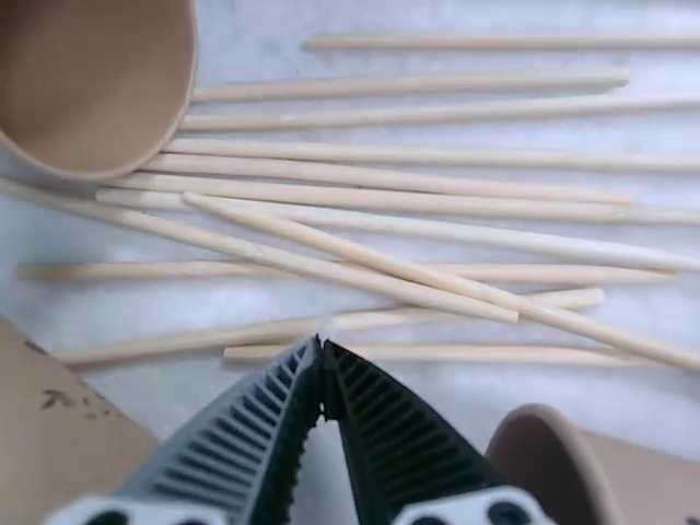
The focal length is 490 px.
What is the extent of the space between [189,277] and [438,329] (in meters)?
0.076

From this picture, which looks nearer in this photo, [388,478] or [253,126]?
[388,478]

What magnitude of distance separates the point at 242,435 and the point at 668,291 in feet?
0.377

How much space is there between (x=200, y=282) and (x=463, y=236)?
79mm

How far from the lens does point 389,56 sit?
15.5 centimetres

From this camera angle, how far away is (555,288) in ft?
0.448

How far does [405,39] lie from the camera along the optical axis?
6.13 inches

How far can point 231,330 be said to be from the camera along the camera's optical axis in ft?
0.478

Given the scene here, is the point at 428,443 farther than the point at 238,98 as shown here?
No

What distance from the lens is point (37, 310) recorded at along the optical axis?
0.156 m

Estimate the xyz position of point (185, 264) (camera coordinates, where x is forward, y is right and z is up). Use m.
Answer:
(0.151, -0.051, 0.000)

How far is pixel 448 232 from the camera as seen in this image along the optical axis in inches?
5.58

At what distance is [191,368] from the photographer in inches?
5.74

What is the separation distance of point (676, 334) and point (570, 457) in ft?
0.215

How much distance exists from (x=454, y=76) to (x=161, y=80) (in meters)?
0.092

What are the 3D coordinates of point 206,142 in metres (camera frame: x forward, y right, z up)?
(0.156, -0.046, 0.038)

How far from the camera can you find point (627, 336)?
0.432 feet

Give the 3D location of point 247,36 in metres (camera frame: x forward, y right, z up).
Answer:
(0.163, -0.034, 0.075)

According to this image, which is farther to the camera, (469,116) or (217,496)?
(469,116)

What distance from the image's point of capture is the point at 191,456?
0.087m

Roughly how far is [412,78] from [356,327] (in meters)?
0.079
